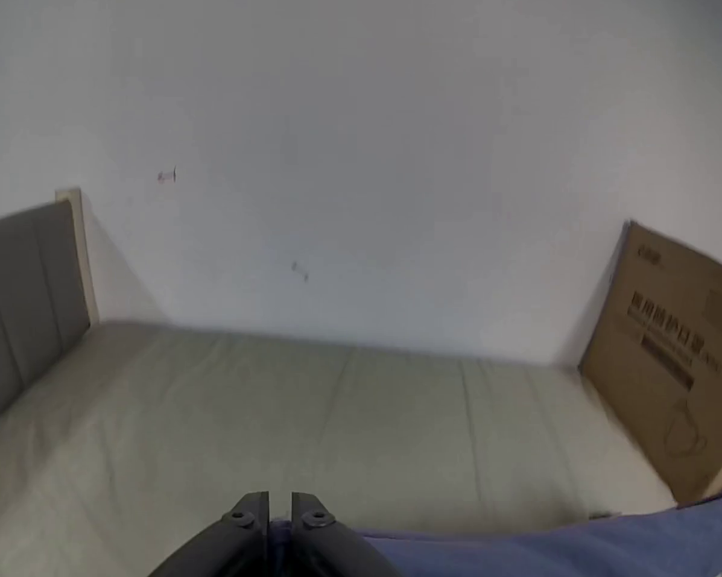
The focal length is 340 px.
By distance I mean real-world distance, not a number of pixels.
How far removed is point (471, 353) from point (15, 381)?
112.8 cm

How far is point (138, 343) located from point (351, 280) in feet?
1.785

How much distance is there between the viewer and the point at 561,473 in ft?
1.733

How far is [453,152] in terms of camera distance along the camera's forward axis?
75.1cm

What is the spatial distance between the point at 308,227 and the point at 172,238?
337mm

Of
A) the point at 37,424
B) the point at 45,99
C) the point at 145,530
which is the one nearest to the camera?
the point at 145,530

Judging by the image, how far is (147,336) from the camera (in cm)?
72.8

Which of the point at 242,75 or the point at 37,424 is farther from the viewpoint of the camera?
the point at 242,75

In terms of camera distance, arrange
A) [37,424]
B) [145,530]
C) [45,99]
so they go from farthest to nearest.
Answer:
[45,99], [37,424], [145,530]

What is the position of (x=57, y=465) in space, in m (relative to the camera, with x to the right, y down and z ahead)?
(-0.445, 0.253, 0.316)

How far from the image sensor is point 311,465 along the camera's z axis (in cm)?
46.0

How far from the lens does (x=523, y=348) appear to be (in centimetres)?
94.2

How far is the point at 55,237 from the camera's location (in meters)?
0.582

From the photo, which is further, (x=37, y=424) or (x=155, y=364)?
(x=155, y=364)

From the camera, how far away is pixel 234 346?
748 millimetres

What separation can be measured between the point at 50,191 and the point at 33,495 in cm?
81.2

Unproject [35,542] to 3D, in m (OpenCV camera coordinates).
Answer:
(-0.385, 0.303, 0.194)

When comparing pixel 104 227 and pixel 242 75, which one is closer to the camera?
pixel 242 75

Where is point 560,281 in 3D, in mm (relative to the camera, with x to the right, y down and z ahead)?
(566, -39, 883)

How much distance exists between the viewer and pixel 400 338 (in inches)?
35.21

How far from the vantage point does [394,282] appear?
84.3cm

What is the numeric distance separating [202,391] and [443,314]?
2.007ft

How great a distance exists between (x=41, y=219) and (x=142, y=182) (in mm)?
263
